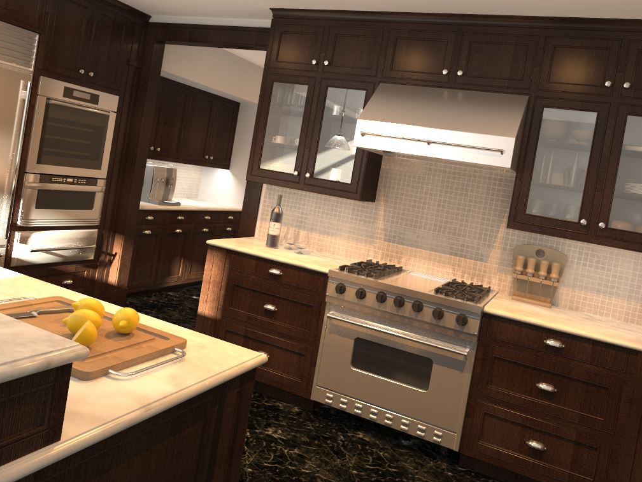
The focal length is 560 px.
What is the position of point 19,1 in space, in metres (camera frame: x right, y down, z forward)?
(-2.06, -1.63, 3.69)

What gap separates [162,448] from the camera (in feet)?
4.66

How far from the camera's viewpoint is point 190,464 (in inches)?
61.1

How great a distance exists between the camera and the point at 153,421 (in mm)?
1345

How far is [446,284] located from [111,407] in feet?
8.35

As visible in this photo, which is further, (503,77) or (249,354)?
(503,77)

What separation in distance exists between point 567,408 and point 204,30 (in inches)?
148

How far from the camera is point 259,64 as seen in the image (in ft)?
20.5

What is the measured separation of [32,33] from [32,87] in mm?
378

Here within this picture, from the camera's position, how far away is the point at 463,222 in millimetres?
3728

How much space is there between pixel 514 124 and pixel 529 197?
0.46m

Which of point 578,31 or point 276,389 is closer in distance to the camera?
point 578,31

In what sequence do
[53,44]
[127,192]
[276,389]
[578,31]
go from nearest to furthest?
1. [578,31]
2. [276,389]
3. [53,44]
4. [127,192]

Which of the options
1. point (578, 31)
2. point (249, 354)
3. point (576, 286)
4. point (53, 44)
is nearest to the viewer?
point (249, 354)

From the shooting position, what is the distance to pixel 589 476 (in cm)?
295

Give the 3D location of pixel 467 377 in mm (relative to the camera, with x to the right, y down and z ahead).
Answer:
(799, 738, 3147)

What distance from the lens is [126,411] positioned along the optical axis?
123 cm

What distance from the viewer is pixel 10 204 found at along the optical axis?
12.9ft

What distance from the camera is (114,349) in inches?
59.6

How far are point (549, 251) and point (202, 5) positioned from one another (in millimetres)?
3023

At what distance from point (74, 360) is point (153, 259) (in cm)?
460

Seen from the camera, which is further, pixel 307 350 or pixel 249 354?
pixel 307 350

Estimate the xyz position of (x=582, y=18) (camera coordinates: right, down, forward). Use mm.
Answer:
(1482, -1258, 3084)
